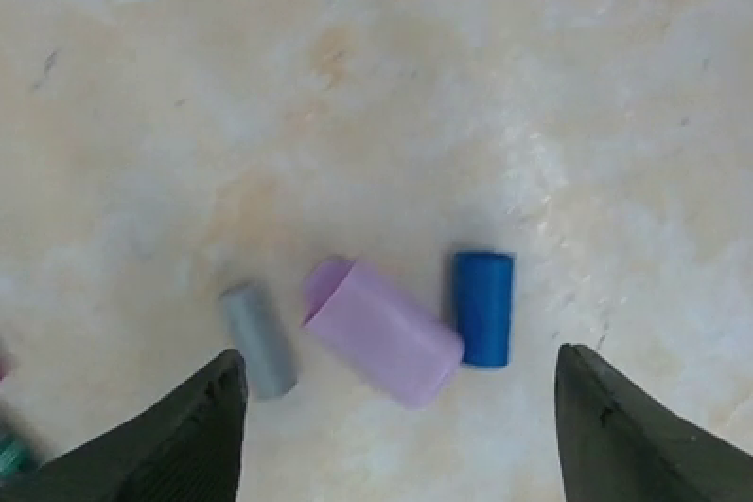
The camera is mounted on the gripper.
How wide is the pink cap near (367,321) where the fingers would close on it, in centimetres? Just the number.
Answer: 2.3
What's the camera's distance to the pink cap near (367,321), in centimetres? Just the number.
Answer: 21.3
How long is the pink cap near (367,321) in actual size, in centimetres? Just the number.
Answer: 4.7
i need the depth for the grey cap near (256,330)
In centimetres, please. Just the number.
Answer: 21.6
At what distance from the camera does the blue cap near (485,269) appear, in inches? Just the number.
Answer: 8.7
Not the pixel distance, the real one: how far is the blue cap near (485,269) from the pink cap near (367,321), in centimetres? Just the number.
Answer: 3.5
